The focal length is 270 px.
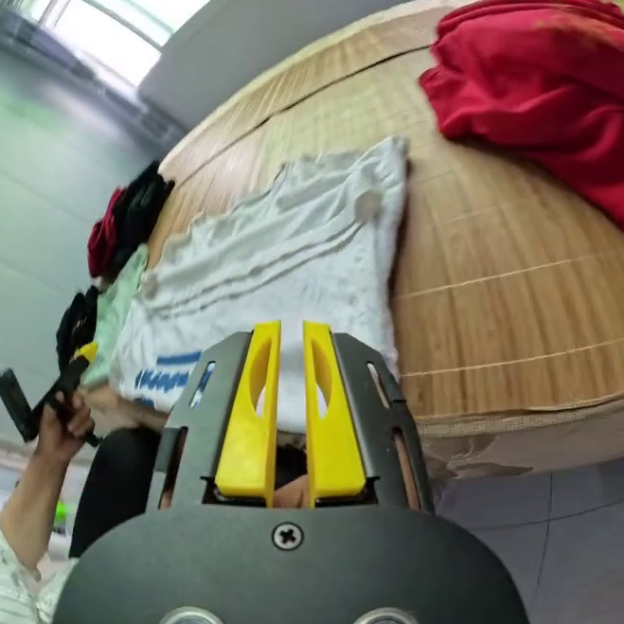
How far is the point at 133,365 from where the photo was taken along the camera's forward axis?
538mm

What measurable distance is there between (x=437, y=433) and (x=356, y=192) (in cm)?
28.1

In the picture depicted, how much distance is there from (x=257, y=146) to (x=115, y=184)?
89.98 inches

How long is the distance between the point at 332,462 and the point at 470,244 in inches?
11.03

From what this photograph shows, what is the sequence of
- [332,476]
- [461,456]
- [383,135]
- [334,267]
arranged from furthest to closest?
[383,135]
[334,267]
[461,456]
[332,476]

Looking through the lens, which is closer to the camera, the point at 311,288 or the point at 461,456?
the point at 461,456

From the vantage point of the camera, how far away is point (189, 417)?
0.233 feet

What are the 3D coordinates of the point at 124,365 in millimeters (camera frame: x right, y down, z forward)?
(-480, 132, 564)

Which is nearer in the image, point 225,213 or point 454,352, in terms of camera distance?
point 454,352

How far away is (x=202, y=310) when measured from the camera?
0.464 metres

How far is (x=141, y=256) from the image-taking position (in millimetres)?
814

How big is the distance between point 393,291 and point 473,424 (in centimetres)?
15.8

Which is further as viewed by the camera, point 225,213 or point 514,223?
point 225,213

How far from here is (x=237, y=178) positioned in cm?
65.9

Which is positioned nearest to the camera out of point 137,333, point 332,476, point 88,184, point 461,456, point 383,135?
point 332,476

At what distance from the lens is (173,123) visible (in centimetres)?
221.4

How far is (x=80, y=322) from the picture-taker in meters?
0.838

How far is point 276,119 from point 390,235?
2.383ft

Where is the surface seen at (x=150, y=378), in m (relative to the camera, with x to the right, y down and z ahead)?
(-0.334, 0.133, 0.471)

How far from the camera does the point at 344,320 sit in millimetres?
274

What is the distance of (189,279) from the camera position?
0.544 metres

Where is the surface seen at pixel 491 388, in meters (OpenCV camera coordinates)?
(0.154, 0.061, 0.191)

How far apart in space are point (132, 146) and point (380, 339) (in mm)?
3303
